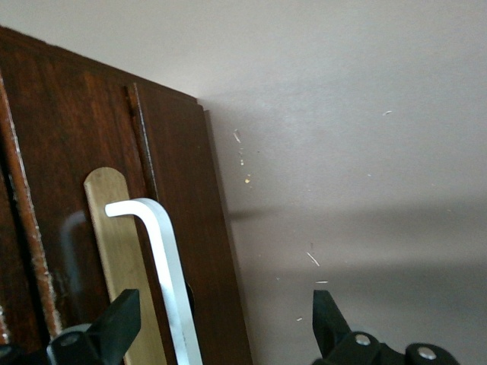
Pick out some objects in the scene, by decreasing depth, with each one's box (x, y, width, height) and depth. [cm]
- white door handle: [105, 198, 97, 167]; 15.4 cm
- dark brown wooden door: [0, 28, 252, 337]; 14.8 cm

